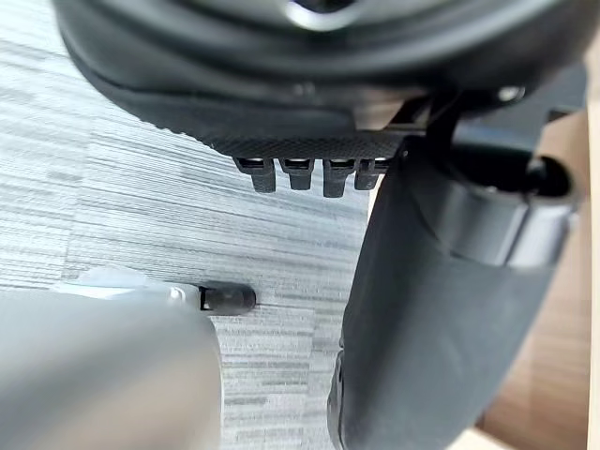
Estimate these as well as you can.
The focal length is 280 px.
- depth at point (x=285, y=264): 63.0 cm
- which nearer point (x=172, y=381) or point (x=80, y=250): point (x=172, y=381)
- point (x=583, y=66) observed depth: 4.3 cm
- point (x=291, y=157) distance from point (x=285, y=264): 55.8 cm
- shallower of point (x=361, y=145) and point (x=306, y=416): point (x=361, y=145)
